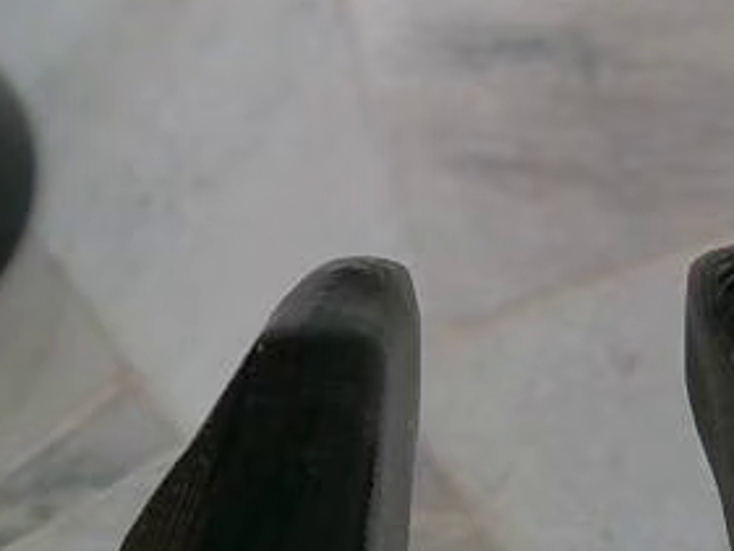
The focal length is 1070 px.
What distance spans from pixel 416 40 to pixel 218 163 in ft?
0.527

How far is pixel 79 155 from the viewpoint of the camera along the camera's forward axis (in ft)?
2.534

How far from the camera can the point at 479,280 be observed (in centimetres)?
68.0

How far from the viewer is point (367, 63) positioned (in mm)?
726

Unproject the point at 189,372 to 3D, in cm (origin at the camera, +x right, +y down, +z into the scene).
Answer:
(-11.5, 6.3, 72.1)

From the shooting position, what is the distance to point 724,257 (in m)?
0.091

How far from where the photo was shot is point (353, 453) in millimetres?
65

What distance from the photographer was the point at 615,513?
635 mm

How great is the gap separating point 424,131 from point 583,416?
0.703 feet

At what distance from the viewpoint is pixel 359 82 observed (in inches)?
28.54

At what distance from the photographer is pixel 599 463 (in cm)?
64.2

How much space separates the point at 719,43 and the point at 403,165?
0.225m

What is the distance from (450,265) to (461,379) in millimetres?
74

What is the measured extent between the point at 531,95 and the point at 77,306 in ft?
1.124

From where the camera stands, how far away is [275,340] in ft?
0.251

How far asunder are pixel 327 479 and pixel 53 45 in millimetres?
790

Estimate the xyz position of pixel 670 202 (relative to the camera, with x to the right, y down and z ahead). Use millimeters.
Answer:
(194, -47, 661)

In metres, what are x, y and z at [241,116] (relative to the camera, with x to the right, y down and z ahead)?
(-0.086, -0.111, 0.743)
